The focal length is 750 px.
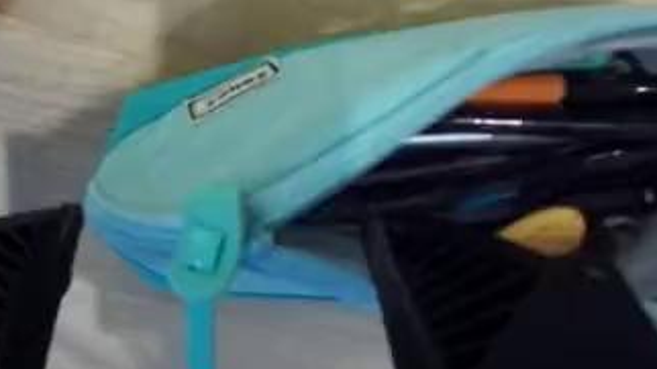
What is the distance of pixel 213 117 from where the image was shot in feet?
0.77

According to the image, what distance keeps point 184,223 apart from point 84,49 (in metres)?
0.11

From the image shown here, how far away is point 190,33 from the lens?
0.27 meters

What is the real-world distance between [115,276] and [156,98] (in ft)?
0.25

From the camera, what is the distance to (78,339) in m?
0.29

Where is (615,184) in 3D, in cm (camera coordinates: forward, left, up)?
(28.9, -10.2, 0.0)

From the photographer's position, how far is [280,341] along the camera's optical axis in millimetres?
308

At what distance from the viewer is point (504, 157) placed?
0.888 feet

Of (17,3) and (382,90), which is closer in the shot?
(382,90)

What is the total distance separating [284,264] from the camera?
21.2cm

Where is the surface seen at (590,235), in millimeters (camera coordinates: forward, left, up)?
(298, -96, -19)

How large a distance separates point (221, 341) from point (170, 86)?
108 mm

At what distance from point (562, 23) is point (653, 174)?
0.377 feet

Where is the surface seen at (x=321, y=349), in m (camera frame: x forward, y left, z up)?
(0.312, 0.004, -0.068)

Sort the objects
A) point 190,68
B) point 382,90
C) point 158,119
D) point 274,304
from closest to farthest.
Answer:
point 382,90, point 158,119, point 190,68, point 274,304

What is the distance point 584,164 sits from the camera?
277 millimetres

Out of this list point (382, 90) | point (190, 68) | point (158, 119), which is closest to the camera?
point (382, 90)

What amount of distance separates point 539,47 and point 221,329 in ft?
0.56

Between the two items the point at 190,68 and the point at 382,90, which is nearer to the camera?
the point at 382,90

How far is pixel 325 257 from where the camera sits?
0.22 meters

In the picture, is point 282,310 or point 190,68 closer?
point 190,68

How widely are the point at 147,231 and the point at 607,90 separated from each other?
0.16 meters

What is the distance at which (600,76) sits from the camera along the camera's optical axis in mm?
267
